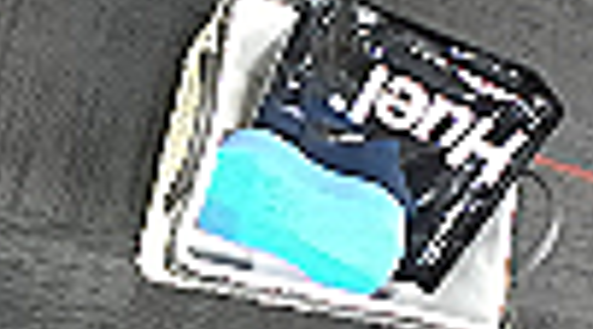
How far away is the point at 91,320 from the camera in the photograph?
0.56m

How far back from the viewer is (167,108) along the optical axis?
2.084 ft

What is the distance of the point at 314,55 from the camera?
21.10 inches

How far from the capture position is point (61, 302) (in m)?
0.56

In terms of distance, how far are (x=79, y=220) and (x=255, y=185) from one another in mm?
204

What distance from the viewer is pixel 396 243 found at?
1.767 feet

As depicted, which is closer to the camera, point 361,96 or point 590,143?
point 361,96

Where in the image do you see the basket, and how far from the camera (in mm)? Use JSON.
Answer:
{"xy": [337, 167], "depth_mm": 585}

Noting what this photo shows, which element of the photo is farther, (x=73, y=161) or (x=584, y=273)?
(x=584, y=273)

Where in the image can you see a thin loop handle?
(543,226)

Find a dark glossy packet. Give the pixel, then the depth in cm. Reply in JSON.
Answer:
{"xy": [413, 149], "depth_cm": 55.7}

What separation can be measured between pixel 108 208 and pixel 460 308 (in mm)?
425

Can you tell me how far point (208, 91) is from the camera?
43.5cm

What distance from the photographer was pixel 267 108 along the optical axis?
57.4 cm

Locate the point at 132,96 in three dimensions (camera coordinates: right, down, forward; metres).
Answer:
(-0.189, -0.077, 0.620)

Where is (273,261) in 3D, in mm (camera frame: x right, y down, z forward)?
(-29, 122, 651)

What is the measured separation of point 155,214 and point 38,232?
12.7 centimetres

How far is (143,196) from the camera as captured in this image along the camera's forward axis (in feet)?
2.00

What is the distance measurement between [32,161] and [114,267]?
142mm
